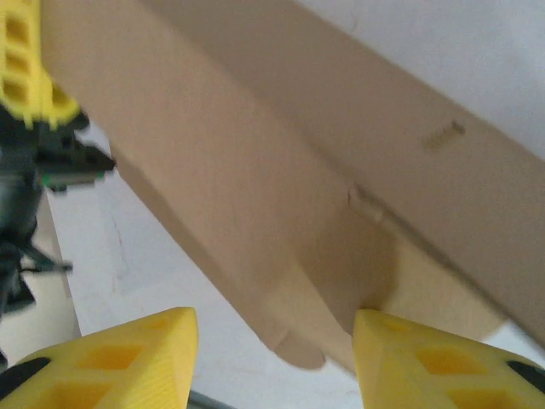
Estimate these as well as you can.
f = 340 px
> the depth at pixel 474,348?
68 mm
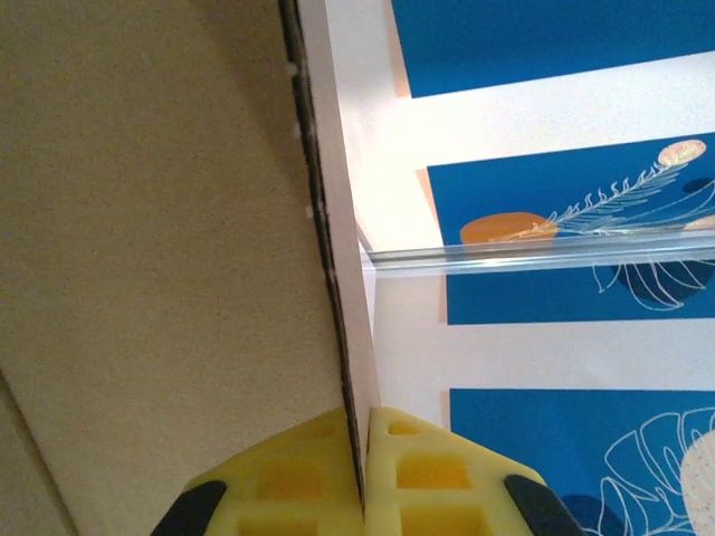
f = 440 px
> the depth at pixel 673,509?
607 mm
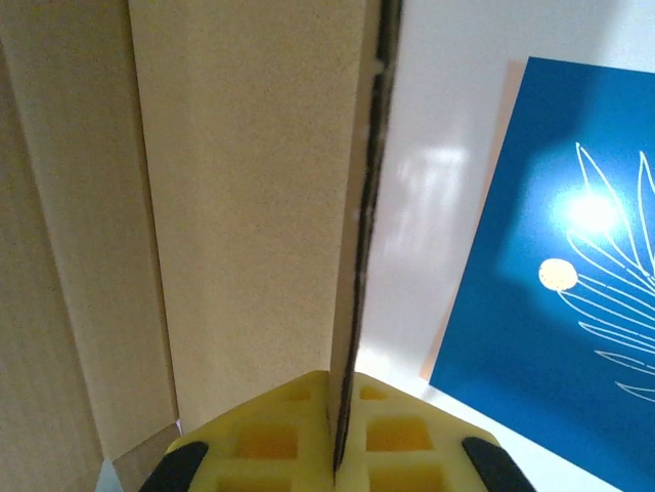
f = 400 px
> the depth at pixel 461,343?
502 mm
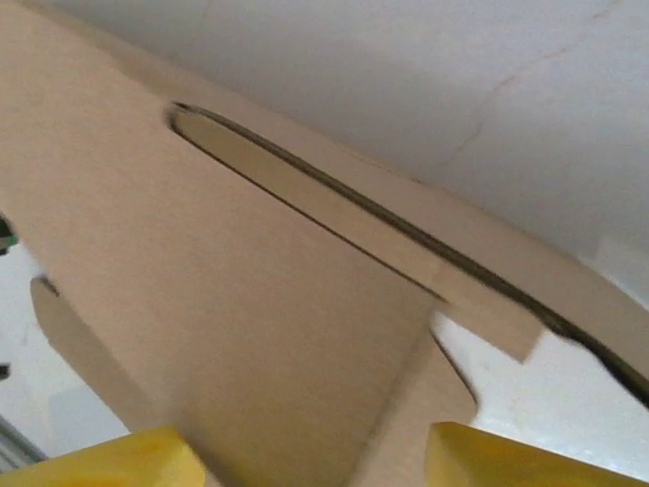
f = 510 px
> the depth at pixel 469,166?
206 mm
